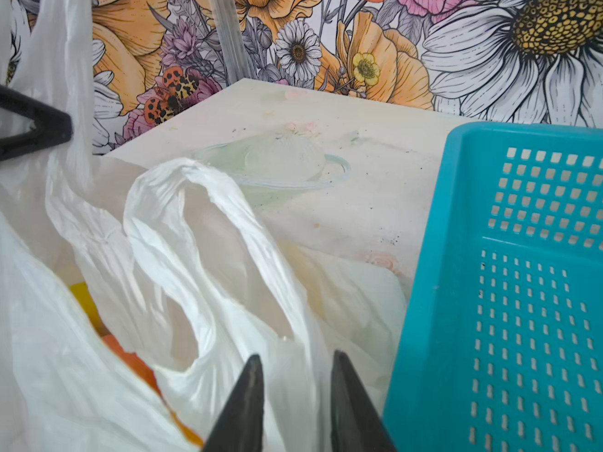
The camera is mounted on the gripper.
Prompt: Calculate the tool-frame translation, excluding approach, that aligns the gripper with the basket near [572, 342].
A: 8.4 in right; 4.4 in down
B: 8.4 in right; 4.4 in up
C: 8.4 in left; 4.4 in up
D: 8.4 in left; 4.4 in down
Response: A

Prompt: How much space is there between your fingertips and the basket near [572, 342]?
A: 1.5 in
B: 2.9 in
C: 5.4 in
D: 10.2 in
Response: D

